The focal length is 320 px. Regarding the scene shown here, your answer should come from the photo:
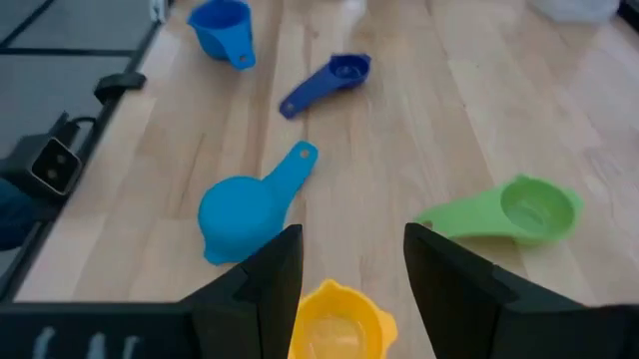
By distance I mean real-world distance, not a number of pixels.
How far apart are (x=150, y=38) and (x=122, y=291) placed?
1.233 feet

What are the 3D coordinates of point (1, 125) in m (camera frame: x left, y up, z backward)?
(1.497, 0.269, -1.507)

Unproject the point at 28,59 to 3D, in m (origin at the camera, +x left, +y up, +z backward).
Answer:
(1.650, 0.697, -1.813)

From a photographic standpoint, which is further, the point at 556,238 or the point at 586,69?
the point at 586,69

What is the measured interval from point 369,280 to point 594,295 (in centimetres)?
17.6

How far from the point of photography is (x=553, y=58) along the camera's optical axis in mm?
432

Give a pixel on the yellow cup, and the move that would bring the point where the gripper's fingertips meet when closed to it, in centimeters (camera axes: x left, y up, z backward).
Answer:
[334,321], offset (-0.1, -8.4, -12.7)

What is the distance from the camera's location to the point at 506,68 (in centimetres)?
42.0

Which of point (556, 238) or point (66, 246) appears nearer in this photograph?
point (556, 238)

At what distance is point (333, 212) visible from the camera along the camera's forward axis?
29.7cm

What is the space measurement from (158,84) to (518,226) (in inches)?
16.87

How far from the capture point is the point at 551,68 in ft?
1.375

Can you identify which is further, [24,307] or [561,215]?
[561,215]

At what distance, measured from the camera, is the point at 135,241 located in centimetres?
28.1

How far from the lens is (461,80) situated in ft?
1.333

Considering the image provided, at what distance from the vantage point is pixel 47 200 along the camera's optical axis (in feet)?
0.965

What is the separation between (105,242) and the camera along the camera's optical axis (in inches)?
11.05

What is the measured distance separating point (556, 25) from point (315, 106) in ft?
1.312
